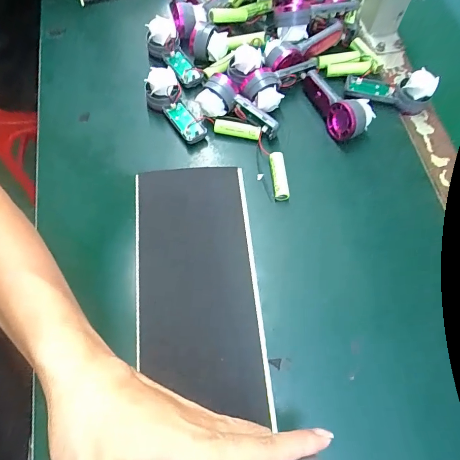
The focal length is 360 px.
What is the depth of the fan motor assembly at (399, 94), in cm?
39.6
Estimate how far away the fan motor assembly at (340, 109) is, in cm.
38.9
